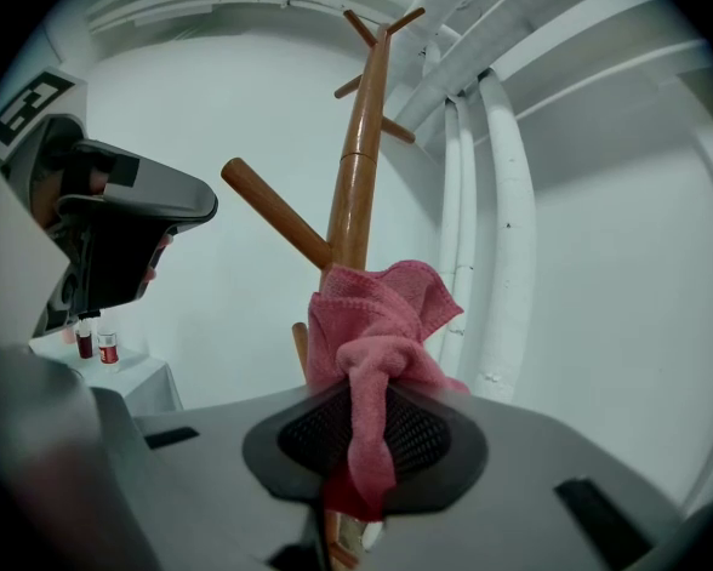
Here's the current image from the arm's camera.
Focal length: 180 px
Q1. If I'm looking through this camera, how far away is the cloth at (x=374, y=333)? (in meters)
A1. 0.099 meters

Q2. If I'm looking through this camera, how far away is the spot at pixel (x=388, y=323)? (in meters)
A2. 0.100 meters

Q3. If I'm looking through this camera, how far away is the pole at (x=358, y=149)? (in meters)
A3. 0.135 meters

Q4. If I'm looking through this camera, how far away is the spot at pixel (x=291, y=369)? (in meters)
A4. 0.543 meters

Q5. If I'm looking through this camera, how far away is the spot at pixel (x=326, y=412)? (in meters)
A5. 0.073 meters

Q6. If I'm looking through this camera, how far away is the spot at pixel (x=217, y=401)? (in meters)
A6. 0.454 meters

